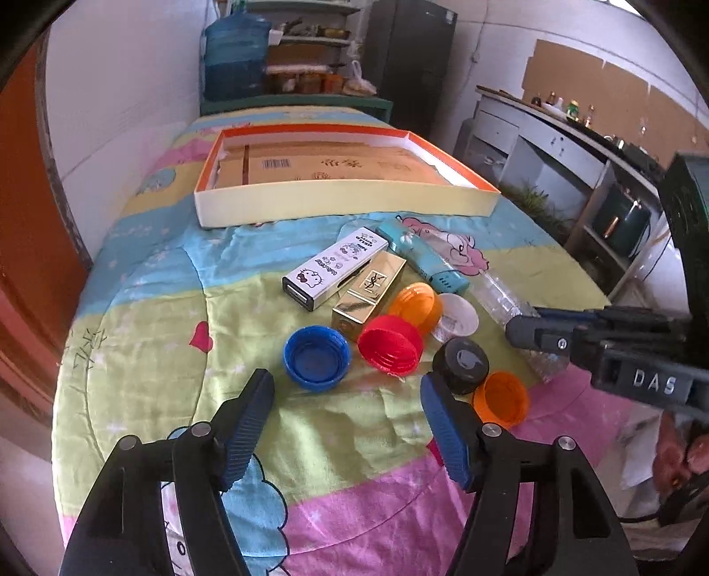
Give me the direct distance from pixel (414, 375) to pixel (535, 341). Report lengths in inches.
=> 2.8 inches.
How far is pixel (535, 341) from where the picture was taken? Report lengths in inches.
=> 4.9 inches.
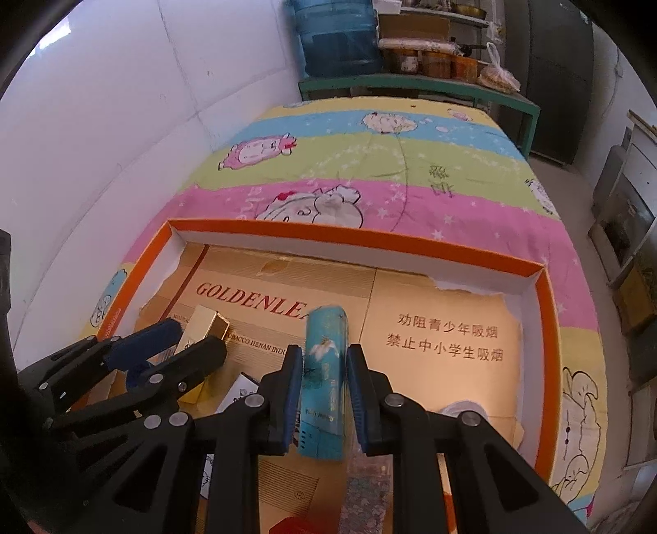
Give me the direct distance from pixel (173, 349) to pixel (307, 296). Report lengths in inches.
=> 4.1 inches.
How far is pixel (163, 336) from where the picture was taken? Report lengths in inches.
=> 5.6 inches.
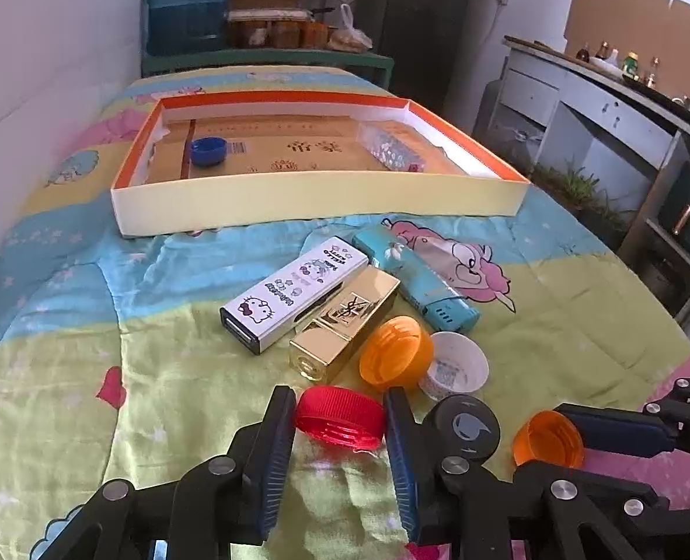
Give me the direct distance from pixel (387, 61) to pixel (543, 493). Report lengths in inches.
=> 50.4 inches.
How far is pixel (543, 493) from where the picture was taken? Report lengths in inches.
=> 2.5 inches.
